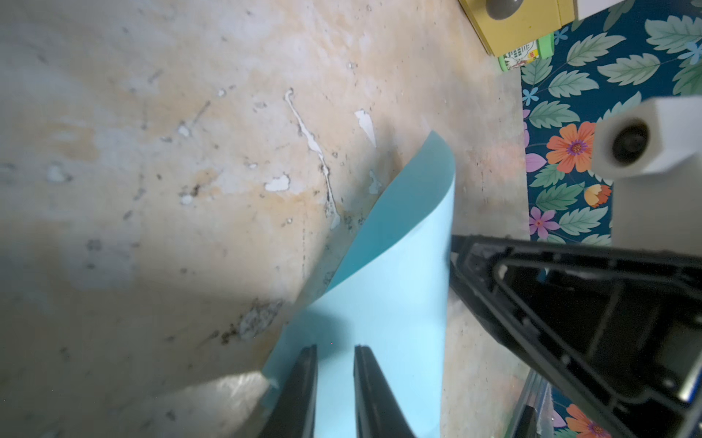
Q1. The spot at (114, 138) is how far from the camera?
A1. 2.5 in

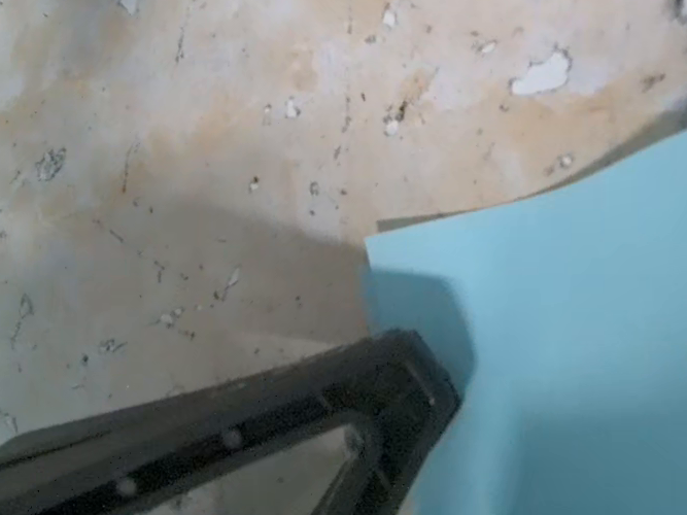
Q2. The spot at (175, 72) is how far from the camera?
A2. 6.6 in

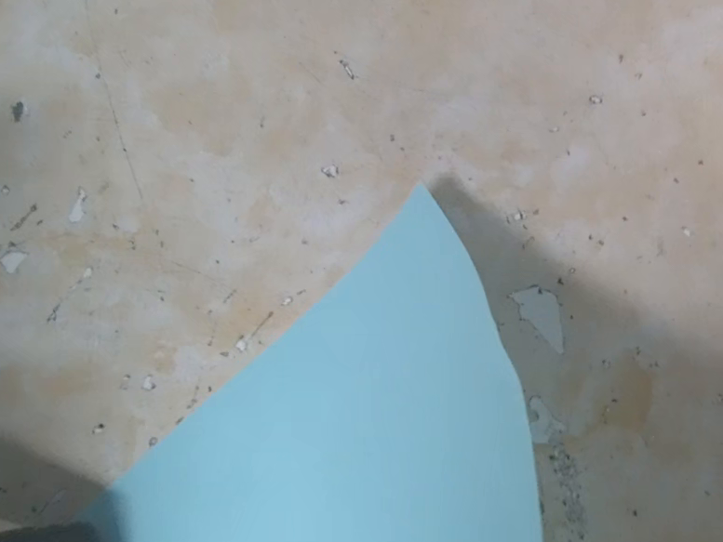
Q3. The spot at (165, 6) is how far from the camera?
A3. 9.4 in

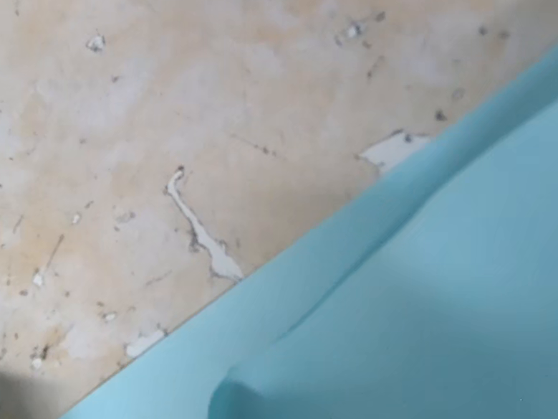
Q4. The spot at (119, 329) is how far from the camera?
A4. 4.0 in

